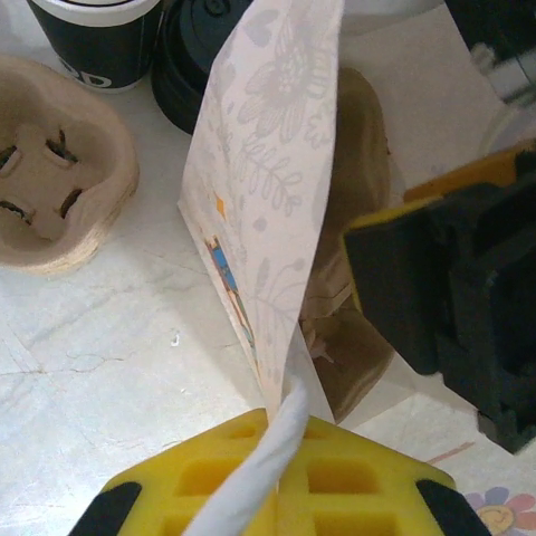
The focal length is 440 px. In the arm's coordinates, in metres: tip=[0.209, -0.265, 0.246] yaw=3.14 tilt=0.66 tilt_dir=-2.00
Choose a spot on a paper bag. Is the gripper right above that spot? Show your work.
Paper bag: at (268, 202)
Spot straight below the gripper: (175, 363)
Offset right in the picture ~ -0.004 m
Offset up in the picture ~ 0.048 m
Picture right, in the arm's axes = (cos(yaw), sin(yaw)) = (cos(3.14), sin(3.14)) = (-1.000, 0.002)
Picture up, in the arm's axes = (-sin(yaw), cos(yaw)) = (-0.002, -1.000)
Move = offset right * picture right + offset up * picture up = -0.004 * (-1.000, 0.002) + 0.048 * (-0.002, -1.000) = (0.004, -0.048) m
Target = tip + move = (0.209, -0.265) + (0.004, -0.048) = (0.213, -0.313) m
Distance to move = sqrt(0.004**2 + (-0.048)**2) = 0.048 m
Lined up (within 0.02 m)? 0.048 >= 0.02, so no
